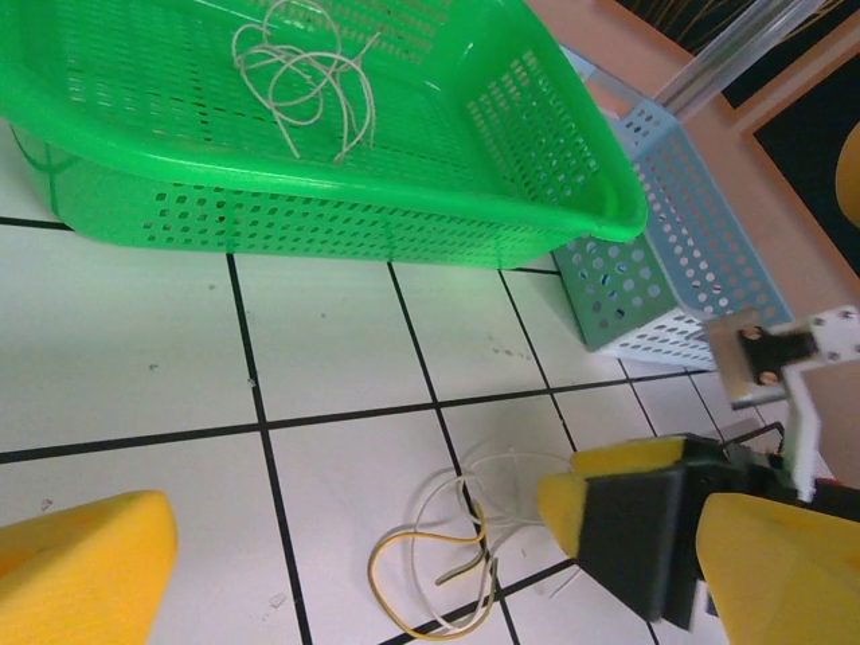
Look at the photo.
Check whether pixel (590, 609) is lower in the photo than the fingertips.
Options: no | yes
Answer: yes
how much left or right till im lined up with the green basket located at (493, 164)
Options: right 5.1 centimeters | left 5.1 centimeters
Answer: right 5.1 centimeters
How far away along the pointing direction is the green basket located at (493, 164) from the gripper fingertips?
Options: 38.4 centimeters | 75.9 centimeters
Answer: 38.4 centimeters
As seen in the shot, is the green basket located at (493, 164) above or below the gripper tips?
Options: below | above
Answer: above
